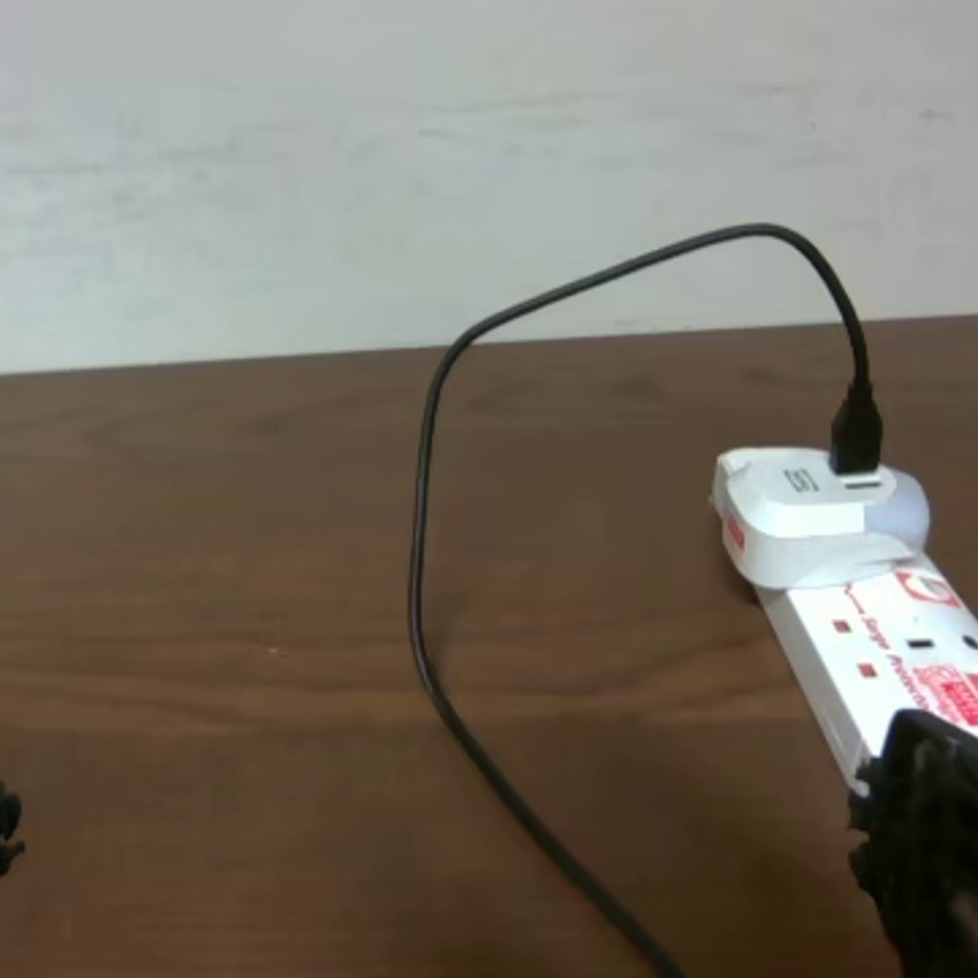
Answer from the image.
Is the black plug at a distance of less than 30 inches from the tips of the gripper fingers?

Yes.

